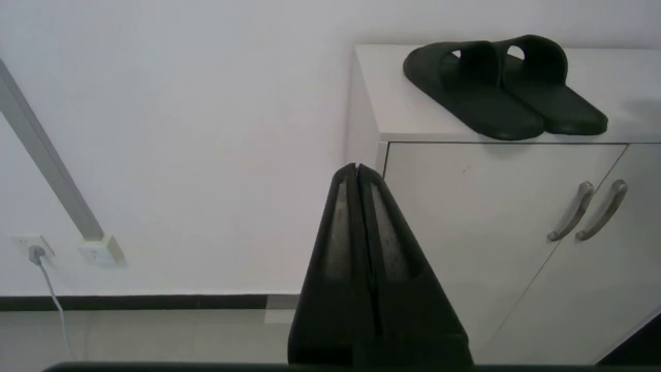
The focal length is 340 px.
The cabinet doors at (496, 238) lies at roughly 37 cm from the camera.
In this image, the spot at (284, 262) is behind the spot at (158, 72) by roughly 27 cm.
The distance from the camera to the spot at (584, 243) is 38 cm.
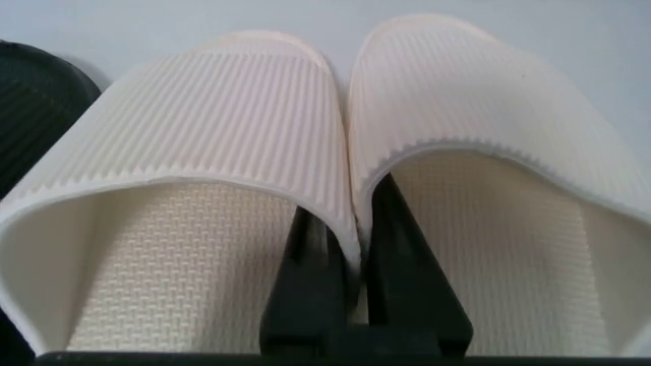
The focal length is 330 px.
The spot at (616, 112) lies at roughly 21 cm from the camera.
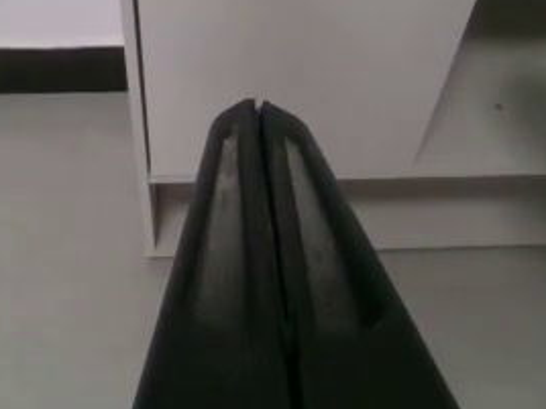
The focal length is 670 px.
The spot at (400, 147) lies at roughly 53 cm from the camera.
